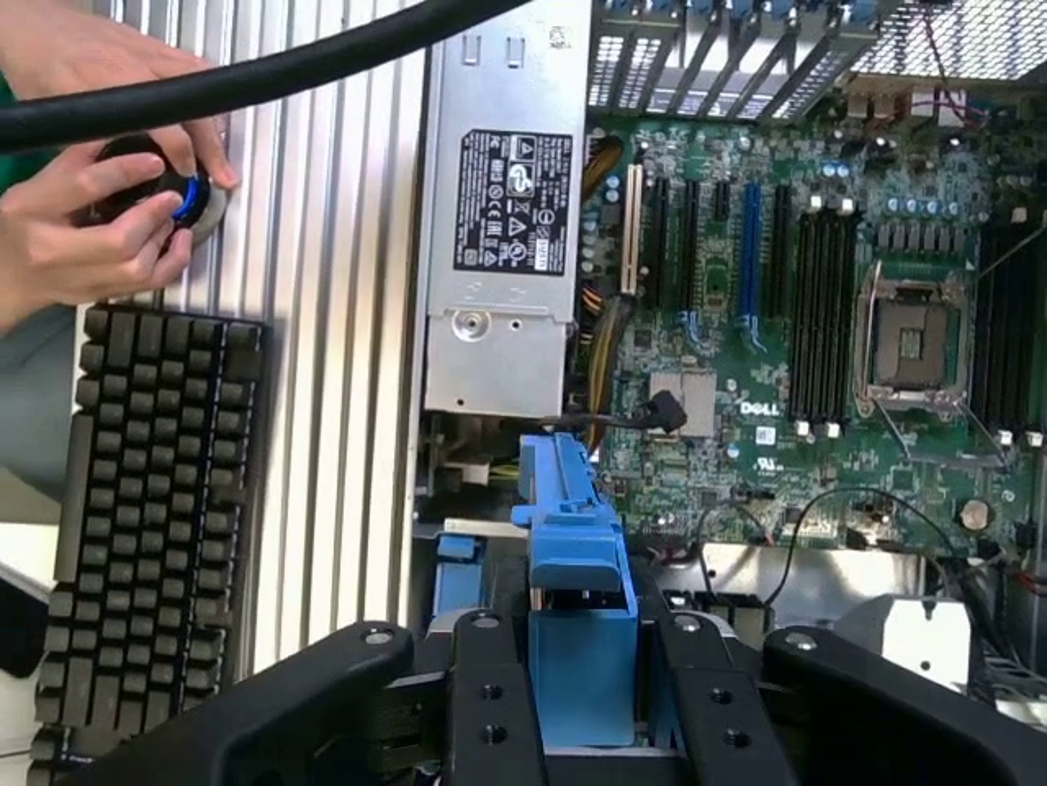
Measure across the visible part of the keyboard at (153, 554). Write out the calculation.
Physical size ≈ 12.0 cm
Opposite edges: (59, 542), (239, 565)
Apparent size = √((239 - 59)² + (565 - 542)²) = 181 px
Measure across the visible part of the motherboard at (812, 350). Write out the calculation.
Physical size ≈ 25.8 cm
Opposite edges: (812, 123), (812, 498)
Apparent size = 498 - 123 = 375 px
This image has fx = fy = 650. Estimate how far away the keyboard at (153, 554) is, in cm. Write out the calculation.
Depth = focal length · physical size / apparent size = 650 · 12.0 / 181 = 43.1 cm
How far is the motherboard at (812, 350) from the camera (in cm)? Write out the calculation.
Depth = focal length · physical size / apparent size = 650 · 25.8 / 375 = 44.7 cm
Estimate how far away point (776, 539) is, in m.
0.44
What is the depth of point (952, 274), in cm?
43.8
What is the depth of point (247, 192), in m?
0.47
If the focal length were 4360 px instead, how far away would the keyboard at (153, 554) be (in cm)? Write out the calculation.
Depth = focal length · physical size / apparent size = 4360 · 12.0 / 181 = 289.1 cm
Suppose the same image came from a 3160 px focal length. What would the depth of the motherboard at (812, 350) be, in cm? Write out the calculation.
Depth = focal length · physical size / apparent size = 3160 · 25.8 / 375 = 217.4 cm
